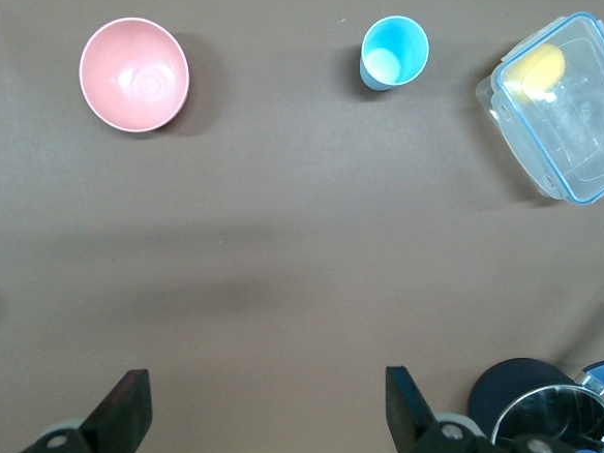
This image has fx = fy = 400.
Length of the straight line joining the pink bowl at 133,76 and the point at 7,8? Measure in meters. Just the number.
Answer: 0.194
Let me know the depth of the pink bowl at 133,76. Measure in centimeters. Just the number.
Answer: 52.2
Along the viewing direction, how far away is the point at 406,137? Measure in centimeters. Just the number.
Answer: 54.8
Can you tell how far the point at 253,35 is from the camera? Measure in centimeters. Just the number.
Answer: 53.1
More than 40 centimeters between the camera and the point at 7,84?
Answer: yes
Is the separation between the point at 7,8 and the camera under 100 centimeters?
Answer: yes
